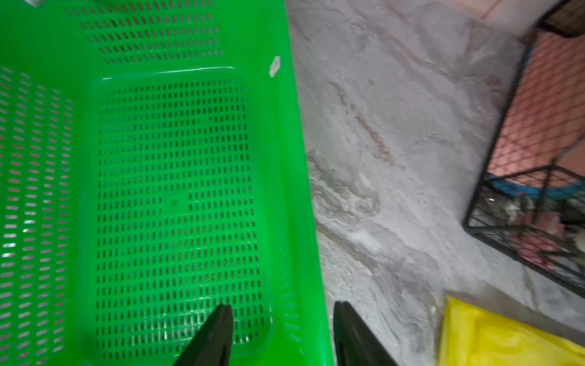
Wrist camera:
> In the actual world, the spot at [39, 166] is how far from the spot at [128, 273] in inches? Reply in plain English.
The spot at [39, 166] and the spot at [128, 273] sit about 4.8 inches from each other.
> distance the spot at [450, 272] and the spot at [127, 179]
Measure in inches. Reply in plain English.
The vector from the spot at [450, 272] to the spot at [127, 179] has a length of 14.4 inches.
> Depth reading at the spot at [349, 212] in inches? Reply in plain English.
In camera coordinates, the spot at [349, 212] has a depth of 9.8 inches.
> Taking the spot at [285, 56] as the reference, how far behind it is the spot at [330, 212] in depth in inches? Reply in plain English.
The camera's distance to the spot at [330, 212] is greater than its distance to the spot at [285, 56] by 4.2 inches.
